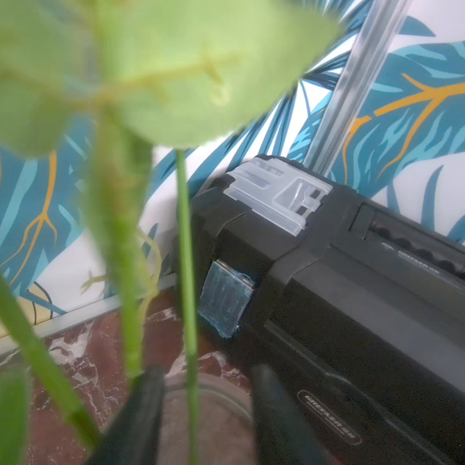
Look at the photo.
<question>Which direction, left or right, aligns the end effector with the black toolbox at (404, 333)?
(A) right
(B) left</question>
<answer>(A) right</answer>
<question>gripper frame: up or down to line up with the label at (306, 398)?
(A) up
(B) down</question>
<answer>(B) down</answer>
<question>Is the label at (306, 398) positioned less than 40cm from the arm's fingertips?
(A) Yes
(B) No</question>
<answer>(A) Yes</answer>
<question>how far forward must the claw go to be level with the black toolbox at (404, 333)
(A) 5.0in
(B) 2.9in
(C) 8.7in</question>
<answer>(B) 2.9in</answer>
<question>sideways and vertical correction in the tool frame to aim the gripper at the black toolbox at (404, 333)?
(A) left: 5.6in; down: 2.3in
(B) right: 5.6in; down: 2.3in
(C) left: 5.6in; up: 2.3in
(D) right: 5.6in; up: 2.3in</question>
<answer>(B) right: 5.6in; down: 2.3in</answer>
